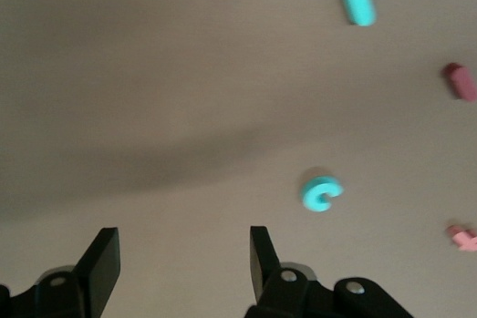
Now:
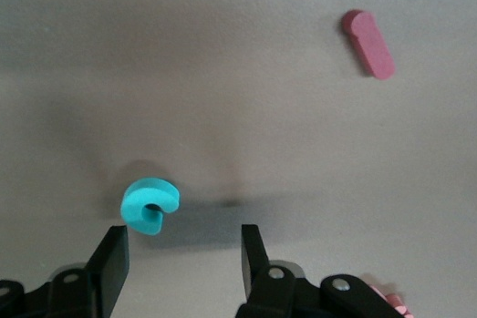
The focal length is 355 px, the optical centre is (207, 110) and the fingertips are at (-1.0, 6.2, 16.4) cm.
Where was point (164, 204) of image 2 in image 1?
[331, 192]
